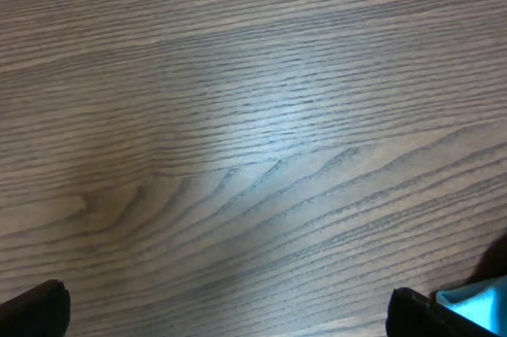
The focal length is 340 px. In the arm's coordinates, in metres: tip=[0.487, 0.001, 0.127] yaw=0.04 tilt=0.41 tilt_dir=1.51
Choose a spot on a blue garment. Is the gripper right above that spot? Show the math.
Blue garment: at (496, 302)
Spot straight below the gripper: (219, 222)
Error right in the picture ≈ 0.190 m
Error up in the picture ≈ -0.053 m
Picture right, in the arm's axes = (cos(yaw), sin(yaw)) = (cos(0.04), sin(0.04)) = (0.999, 0.040)
Picture up, in the arm's axes = (-sin(yaw), cos(yaw)) = (-0.040, 0.999)
Move = error right · picture right + error up · picture up = 0.190 · (0.999, 0.040) + (-0.053) · (-0.040, 0.999) = (0.192, -0.045) m
Goal = tip + move = (0.487, 0.001) + (0.192, -0.045) = (0.679, -0.044) m
Length of the move = √(0.192² + (-0.045)²) = 0.197 m
Lined up (within 0.02 m)? 0.197 ≥ 0.02, so no
